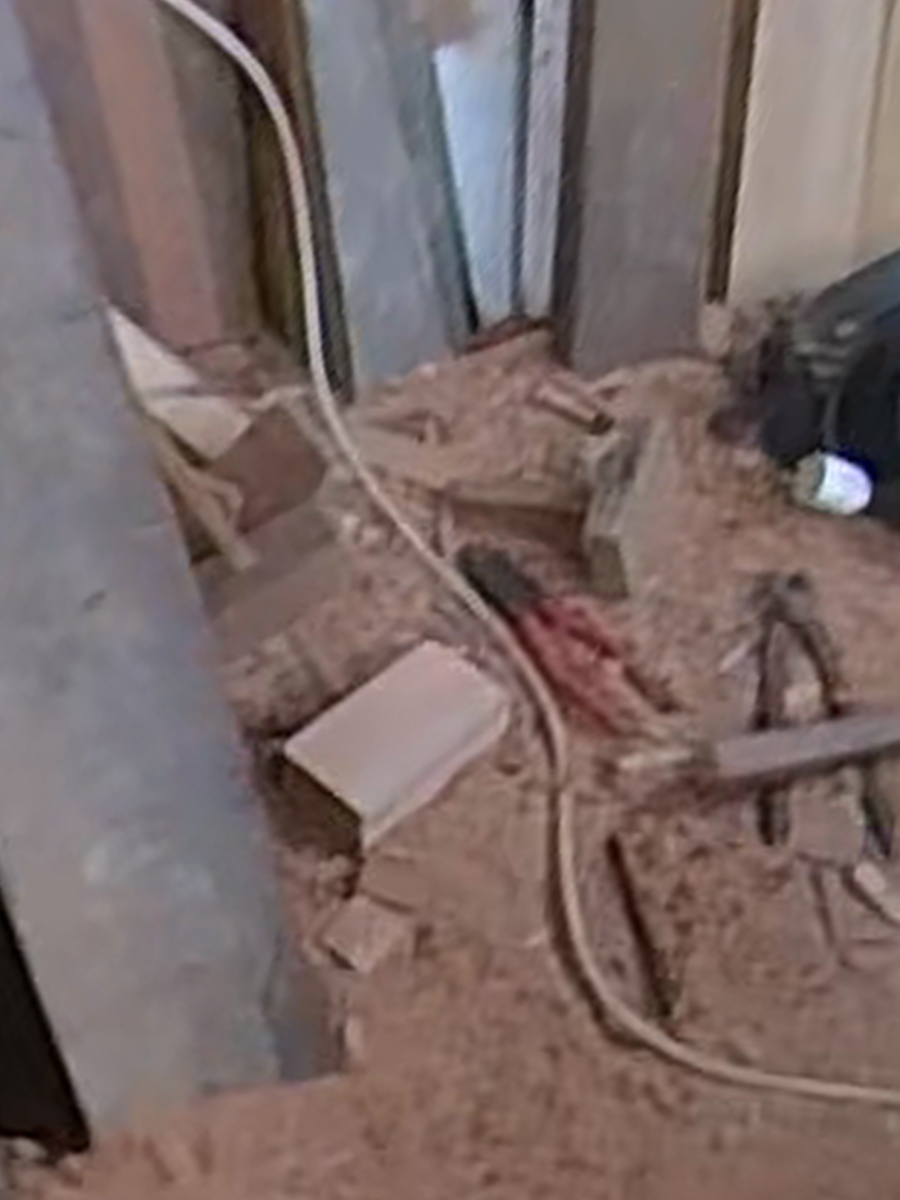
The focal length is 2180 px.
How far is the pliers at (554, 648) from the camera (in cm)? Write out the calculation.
Edges: (475, 542), (647, 735)
Actual size across the view: about 17.4 cm
Size in pixels = sqrt((647 - 475)^2 + (735 - 542)^2) = 259 px
Distance = focal length * actual size / size in pixels = 2180 * 17.4 / 259 = 146.5 cm
